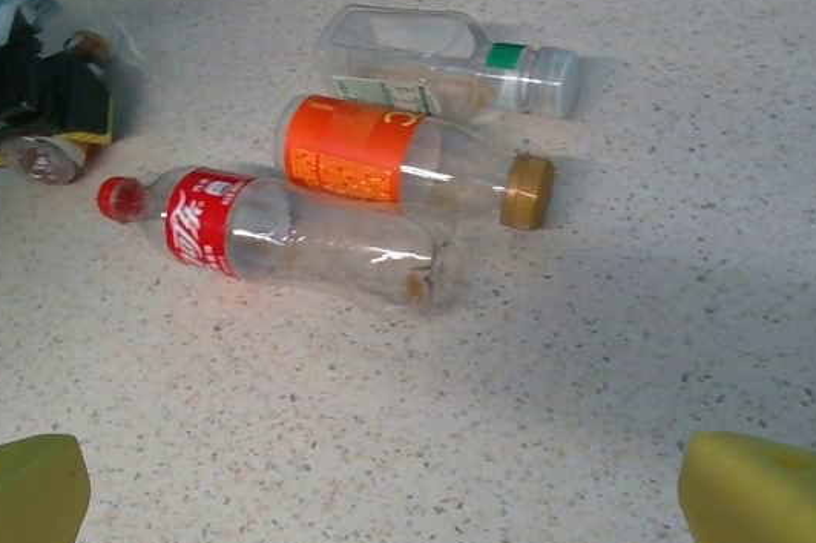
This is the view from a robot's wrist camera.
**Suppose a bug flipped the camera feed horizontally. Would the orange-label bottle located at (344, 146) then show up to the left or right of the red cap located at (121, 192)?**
left

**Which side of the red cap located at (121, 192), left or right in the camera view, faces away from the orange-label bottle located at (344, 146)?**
left

